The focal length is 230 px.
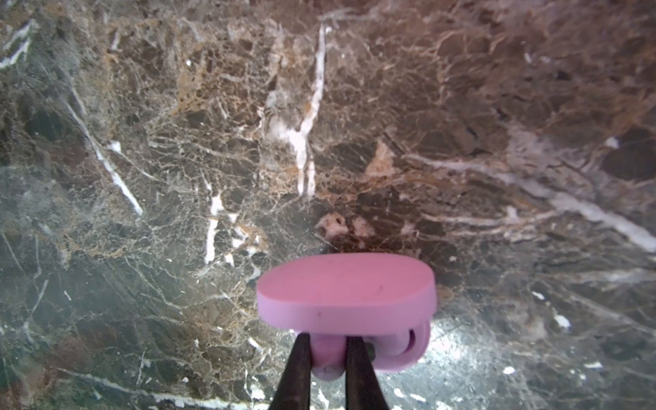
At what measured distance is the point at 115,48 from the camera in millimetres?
133

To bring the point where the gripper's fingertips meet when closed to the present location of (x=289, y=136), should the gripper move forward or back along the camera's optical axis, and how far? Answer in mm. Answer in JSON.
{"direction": "forward", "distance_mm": 18}

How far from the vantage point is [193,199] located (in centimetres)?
13.3

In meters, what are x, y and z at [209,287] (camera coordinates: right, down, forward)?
(-0.070, 0.042, 0.139)

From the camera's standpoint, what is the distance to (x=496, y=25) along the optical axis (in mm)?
85

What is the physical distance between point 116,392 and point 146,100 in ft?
0.678

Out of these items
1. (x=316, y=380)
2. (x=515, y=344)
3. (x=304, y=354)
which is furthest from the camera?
(x=316, y=380)

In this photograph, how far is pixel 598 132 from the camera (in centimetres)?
8.1

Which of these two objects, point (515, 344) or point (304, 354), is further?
point (515, 344)

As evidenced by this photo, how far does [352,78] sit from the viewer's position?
0.101 metres

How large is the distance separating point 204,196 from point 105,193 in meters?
0.080

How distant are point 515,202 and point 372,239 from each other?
0.058 meters

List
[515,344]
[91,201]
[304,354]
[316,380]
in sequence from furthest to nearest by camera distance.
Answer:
[91,201]
[316,380]
[515,344]
[304,354]

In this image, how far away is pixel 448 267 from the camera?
0.332 feet

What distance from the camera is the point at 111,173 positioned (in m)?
0.148

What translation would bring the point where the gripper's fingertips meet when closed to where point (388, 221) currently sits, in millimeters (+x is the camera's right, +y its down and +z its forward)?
(30, -47, 11)

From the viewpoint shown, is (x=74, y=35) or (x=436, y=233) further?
(x=74, y=35)

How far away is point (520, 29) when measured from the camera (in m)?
0.083

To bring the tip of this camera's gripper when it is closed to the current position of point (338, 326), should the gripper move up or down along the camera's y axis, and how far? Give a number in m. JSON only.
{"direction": "up", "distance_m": 0.022}

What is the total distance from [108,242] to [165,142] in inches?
3.28

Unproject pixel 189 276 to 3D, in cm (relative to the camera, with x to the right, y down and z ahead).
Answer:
(-8.4, 3.7, 14.2)

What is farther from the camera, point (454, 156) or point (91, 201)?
point (91, 201)

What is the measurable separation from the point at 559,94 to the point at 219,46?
14.7 centimetres

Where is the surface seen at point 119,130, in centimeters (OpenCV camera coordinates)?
(-12.6, -4.8, 14.1)

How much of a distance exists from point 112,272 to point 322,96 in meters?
0.182

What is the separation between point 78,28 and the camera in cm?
13.8

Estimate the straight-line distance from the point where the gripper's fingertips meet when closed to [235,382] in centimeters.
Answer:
8.9
